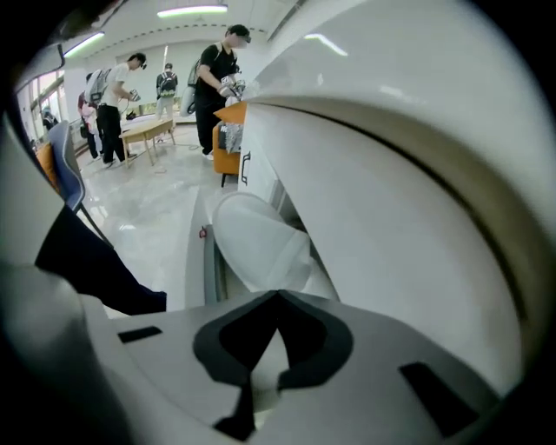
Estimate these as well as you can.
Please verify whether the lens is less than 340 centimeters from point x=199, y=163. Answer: Yep
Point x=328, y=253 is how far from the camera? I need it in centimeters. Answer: 10.4
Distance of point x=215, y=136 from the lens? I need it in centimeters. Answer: 83.4
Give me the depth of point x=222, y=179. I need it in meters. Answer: 1.136
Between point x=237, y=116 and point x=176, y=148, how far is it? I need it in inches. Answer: 59.6
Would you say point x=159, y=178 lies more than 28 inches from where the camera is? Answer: Yep
